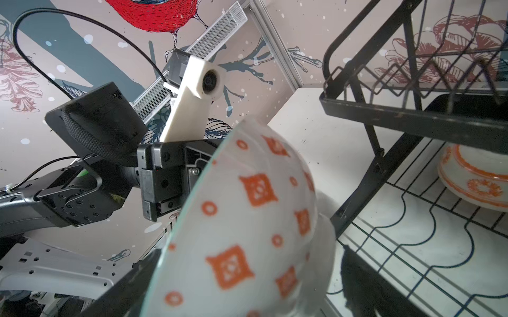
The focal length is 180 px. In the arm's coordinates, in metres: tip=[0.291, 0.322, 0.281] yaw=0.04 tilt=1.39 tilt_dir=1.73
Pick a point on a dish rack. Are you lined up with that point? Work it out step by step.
Dish rack: pixel (426, 260)
Going straight down, the gripper lands: below the picture
Gap right in the picture ≈ 0.110 m
Gap up in the picture ≈ 0.059 m
Picture right, in the arm's axes = (cos(yaw), sin(yaw)) = (cos(0.04), sin(0.04)) = (0.999, 0.040)
Picture up, in the arm's axes = (-sin(yaw), cos(yaw)) = (-0.040, 0.999)
Move = gap right · picture right + gap up · picture up = 0.110 · (0.999, 0.040) + 0.059 · (-0.040, 0.999) = (0.108, 0.063) m
New position = tip + move = (0.291, 0.322) + (0.108, 0.063) = (0.399, 0.385) m
Distance to move = √(0.108² + 0.063²) = 0.125 m
Lined up (within 0.02 m)? 0.125 ≥ 0.02, so no
